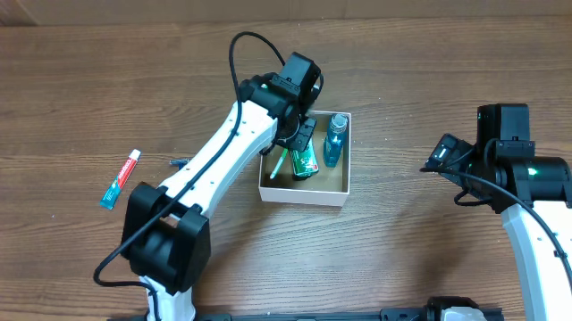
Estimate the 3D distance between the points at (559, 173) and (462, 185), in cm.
18.9
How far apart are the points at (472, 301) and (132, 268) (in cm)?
55.5
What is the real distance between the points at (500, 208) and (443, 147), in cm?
19.7
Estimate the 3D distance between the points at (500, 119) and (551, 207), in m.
0.13
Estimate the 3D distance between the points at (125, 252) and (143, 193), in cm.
8.9
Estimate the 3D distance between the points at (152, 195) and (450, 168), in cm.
45.7
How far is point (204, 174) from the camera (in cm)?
47.8
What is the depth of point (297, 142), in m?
0.74
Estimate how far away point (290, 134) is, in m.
0.69
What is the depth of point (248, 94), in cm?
55.5
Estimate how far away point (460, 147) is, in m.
0.65
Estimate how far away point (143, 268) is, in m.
0.49
